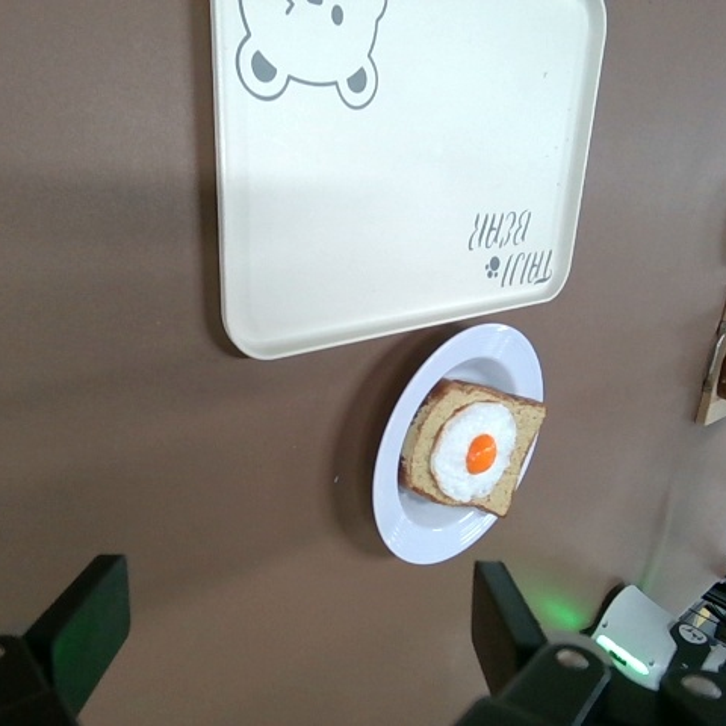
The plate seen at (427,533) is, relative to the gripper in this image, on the right.
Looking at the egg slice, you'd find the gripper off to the left in this shot.
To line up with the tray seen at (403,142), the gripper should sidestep right.
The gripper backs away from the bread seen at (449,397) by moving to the left.
